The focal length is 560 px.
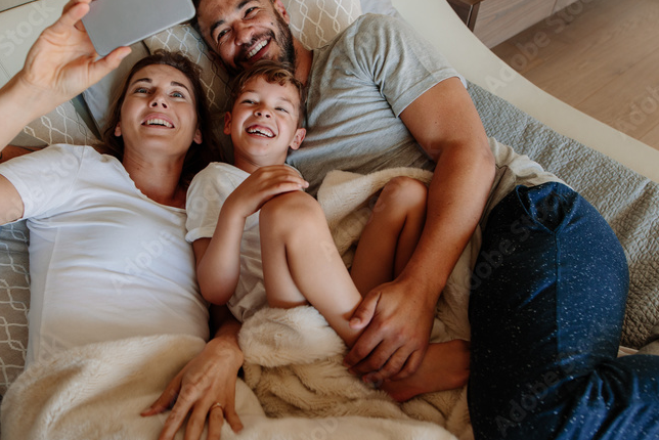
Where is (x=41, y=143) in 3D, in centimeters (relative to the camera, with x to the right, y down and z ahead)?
(-68, -18, 127)

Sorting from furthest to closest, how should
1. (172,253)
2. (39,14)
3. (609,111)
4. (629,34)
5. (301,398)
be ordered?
(629,34), (609,111), (39,14), (172,253), (301,398)

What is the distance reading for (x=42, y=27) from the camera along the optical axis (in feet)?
4.64

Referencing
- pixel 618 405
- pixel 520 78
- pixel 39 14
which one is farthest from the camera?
pixel 520 78

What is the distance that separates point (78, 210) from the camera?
1.10 metres

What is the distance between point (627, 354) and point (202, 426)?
2.24 feet

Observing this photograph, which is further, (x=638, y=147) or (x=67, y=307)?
(x=638, y=147)

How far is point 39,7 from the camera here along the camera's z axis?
1431mm

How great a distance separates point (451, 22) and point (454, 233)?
1.12 m

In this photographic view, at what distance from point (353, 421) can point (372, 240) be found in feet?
1.32

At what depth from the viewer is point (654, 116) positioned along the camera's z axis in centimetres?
261

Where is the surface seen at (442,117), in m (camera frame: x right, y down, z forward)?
(0.25, -0.23, 1.31)

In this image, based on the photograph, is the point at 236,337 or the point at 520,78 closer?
the point at 236,337

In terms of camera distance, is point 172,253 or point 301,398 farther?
point 172,253

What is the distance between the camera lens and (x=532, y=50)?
9.83 feet

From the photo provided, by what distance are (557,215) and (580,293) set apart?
157mm

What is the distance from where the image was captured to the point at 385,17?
4.63ft

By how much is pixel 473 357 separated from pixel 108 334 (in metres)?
0.64

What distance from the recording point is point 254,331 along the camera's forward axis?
99cm

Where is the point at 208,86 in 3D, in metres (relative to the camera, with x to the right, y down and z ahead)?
(-0.33, -0.36, 1.48)

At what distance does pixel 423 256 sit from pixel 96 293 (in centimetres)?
63

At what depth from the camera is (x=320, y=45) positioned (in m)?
1.64

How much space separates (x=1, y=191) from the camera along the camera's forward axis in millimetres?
945
